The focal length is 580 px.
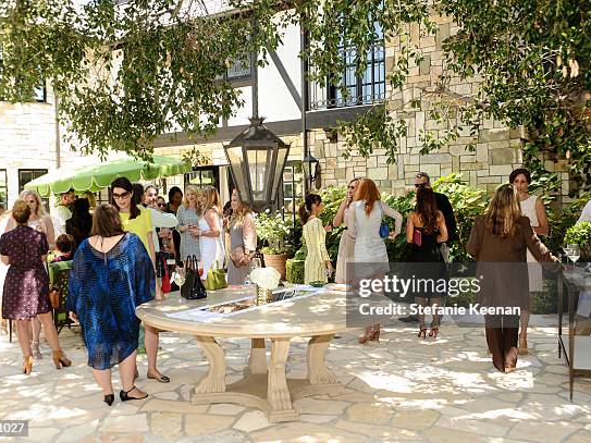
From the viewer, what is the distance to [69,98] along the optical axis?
644 centimetres

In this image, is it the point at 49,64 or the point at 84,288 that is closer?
the point at 84,288

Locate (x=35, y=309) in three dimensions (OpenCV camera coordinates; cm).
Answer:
(-238, 81, 528)

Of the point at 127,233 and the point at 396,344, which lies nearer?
the point at 127,233

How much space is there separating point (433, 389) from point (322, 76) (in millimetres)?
2960

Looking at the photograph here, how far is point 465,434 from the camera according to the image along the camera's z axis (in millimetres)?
3884

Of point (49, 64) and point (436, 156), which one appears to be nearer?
point (49, 64)

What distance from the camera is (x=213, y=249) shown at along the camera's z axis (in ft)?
23.0

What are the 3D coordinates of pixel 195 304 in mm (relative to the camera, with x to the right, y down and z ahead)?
(-760, 628, 4402)

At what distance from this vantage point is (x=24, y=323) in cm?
532

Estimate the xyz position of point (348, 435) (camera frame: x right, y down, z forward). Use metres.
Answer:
(0.35, 1.43, 3.88)

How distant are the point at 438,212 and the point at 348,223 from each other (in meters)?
0.99

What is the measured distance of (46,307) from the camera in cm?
536

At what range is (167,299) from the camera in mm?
4672

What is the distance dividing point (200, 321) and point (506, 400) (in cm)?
248

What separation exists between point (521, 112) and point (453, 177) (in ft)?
12.8

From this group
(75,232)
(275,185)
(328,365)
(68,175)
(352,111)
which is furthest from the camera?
(352,111)

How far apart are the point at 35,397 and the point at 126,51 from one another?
3363mm

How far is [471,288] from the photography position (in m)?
8.38

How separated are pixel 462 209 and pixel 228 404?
206 inches

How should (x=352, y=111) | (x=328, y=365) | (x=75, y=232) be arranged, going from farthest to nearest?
(x=352, y=111)
(x=75, y=232)
(x=328, y=365)

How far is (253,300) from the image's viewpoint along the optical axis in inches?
178

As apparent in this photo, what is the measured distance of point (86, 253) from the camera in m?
4.26
